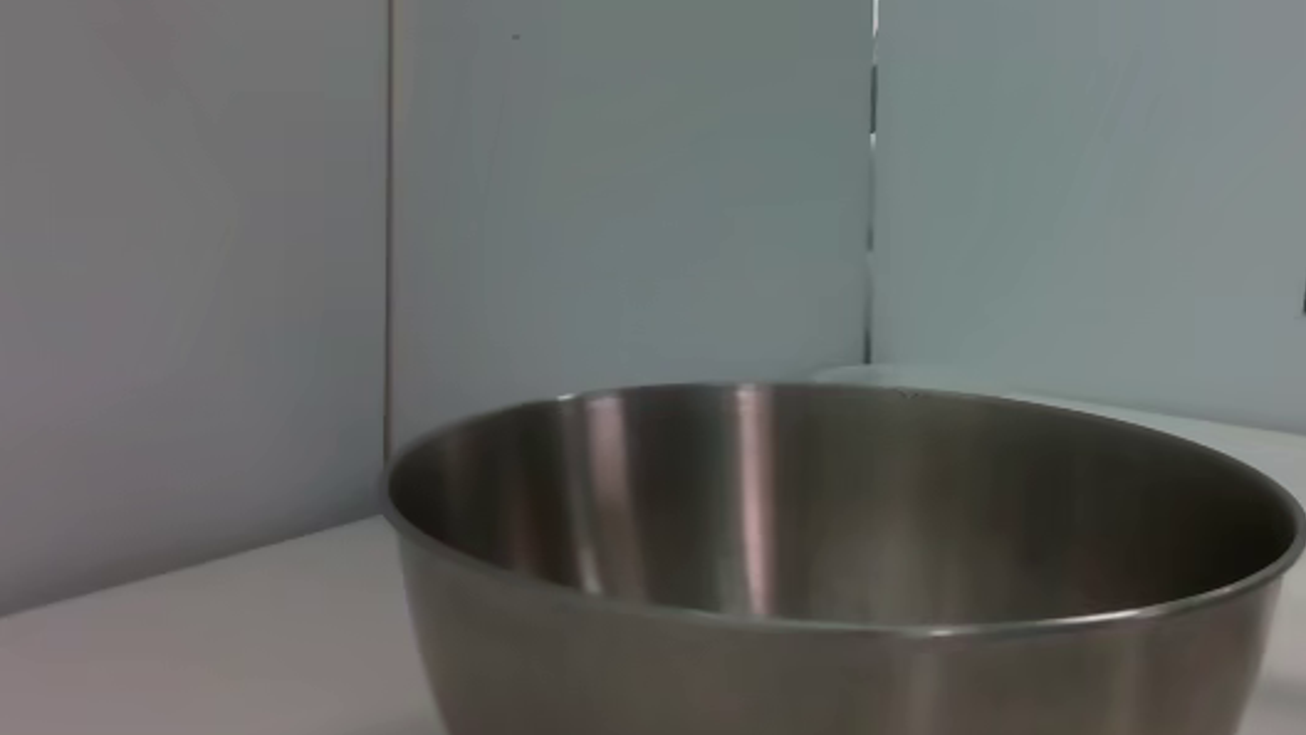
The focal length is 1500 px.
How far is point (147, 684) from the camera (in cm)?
46.0
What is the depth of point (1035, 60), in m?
0.891
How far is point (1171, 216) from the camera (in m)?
0.852
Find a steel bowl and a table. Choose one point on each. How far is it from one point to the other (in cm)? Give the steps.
Steel bowl: at (842, 587), depth ≈ 43.3 cm
Table: at (149, 676), depth ≈ 46.4 cm
Offset across the image ≈ 21.2 cm
Depth offset = 46.4 − 43.3 = 3.1 cm
Straight-line distance = √(offset across the image² + depth offset²) = √(21.2² + 3.1²) = 21.4 cm
